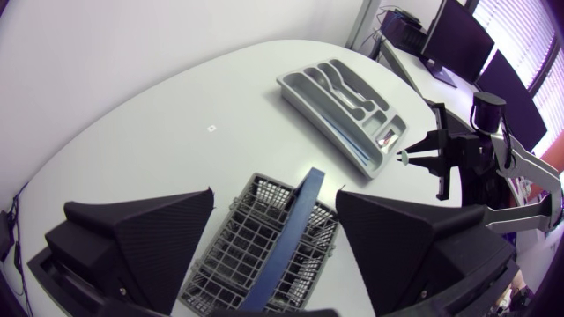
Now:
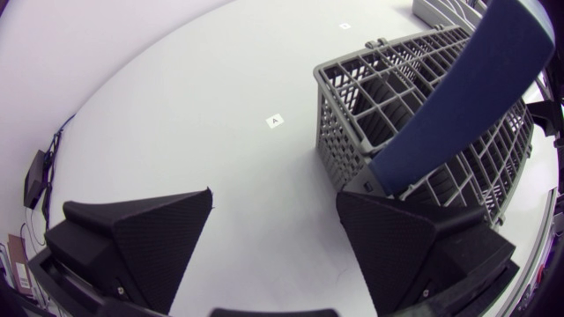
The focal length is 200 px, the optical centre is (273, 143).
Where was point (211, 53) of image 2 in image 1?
[121, 155]
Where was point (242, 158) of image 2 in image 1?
hidden
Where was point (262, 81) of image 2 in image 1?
[152, 184]
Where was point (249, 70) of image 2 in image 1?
[144, 174]
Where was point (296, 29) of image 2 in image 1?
[176, 135]
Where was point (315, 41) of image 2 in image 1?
[186, 148]
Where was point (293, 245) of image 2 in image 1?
hidden
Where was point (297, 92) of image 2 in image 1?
[172, 193]
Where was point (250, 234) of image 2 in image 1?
hidden
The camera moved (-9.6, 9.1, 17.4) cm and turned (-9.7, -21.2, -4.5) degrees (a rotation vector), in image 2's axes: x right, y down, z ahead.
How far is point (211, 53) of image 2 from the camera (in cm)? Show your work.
In image 1: (121, 155)
Lens distortion: too large to triangulate
Depth by eye ≈ 31.8 cm
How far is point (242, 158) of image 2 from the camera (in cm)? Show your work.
In image 1: hidden, so can't triangulate
Depth by eye ≈ 22.6 cm
